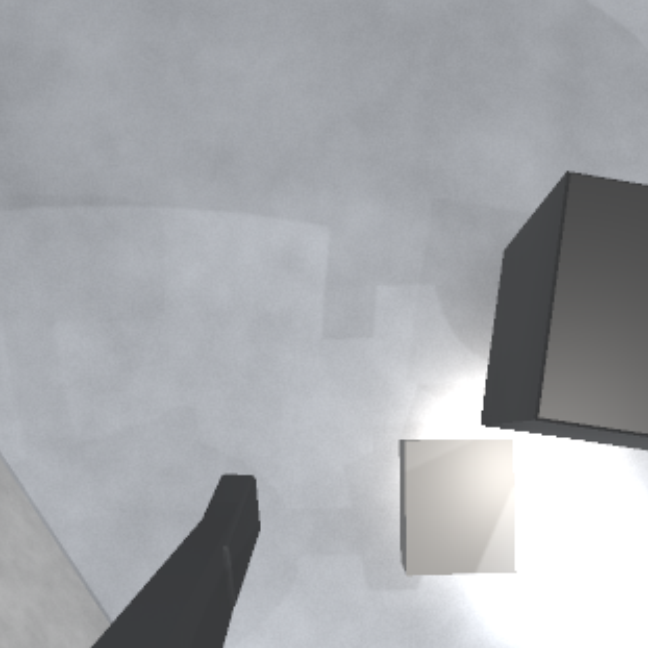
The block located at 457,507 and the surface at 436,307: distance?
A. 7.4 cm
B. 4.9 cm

A.

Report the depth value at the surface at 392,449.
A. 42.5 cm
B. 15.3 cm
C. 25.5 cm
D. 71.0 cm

C.

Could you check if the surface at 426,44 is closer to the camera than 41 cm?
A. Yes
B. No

A.

